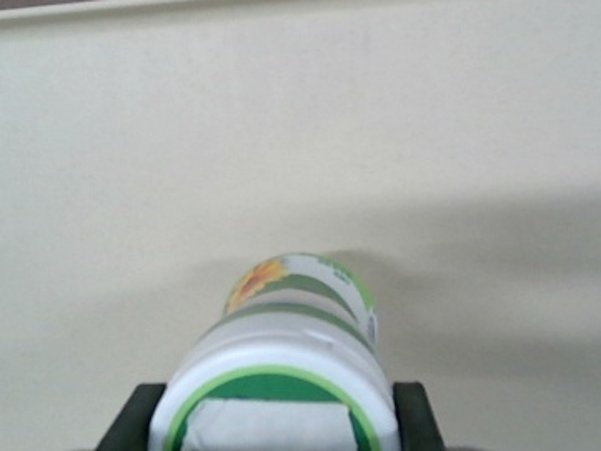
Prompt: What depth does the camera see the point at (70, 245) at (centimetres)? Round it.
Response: I'd say 26 centimetres.

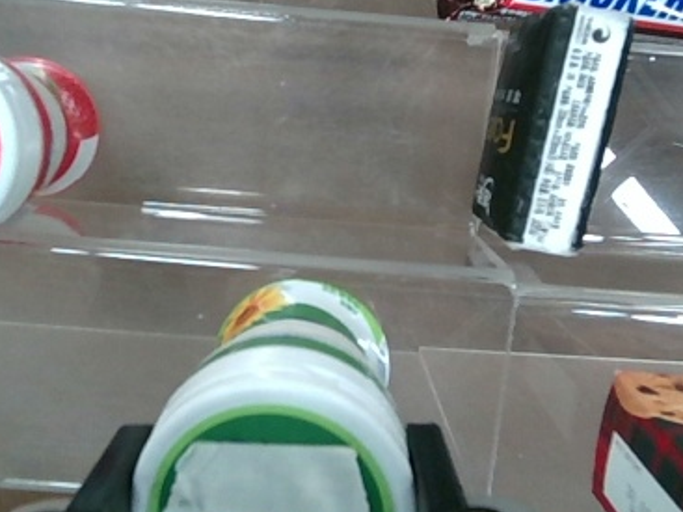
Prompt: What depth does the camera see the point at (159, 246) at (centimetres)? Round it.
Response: I'd say 22 centimetres.

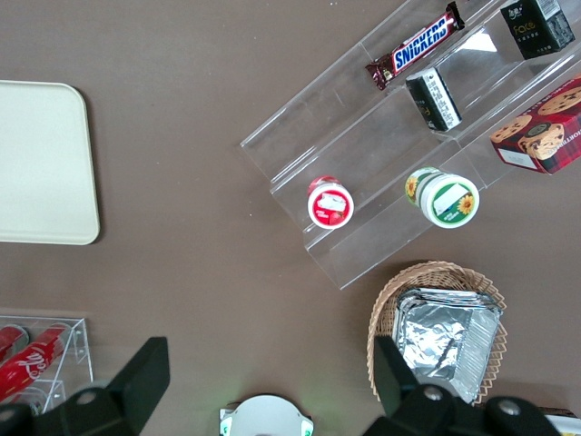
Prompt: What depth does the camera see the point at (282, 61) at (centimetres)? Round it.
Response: I'd say 53 centimetres.

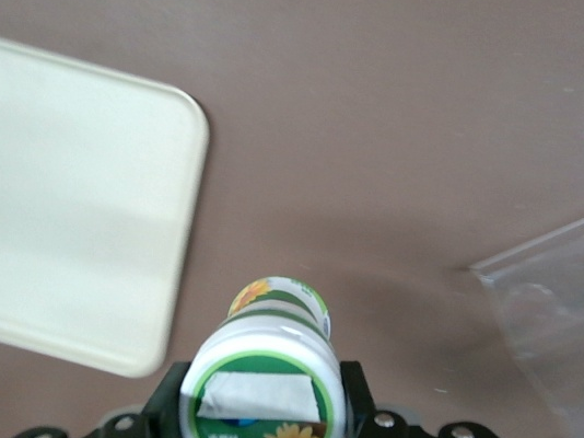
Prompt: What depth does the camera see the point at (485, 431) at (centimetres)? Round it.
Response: I'd say 10 centimetres.

